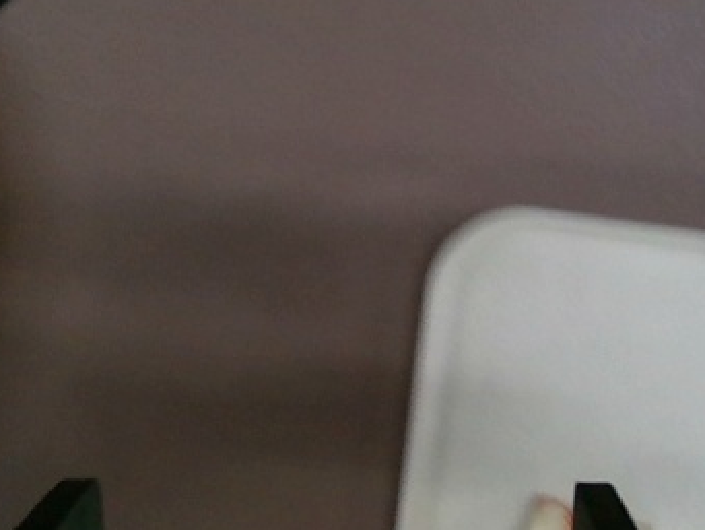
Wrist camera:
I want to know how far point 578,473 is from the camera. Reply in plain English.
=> From the viewpoint of this photo, point 578,473 is 29 cm away.
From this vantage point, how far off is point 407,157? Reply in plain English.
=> Measured from the camera, point 407,157 is 29 cm away.
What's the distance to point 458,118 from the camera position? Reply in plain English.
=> The z-distance from the camera to point 458,118 is 28 cm.
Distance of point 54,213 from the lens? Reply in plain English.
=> Point 54,213 is at a depth of 32 cm.
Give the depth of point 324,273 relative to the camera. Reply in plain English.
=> Along the camera's viewing axis, point 324,273 is 30 cm out.
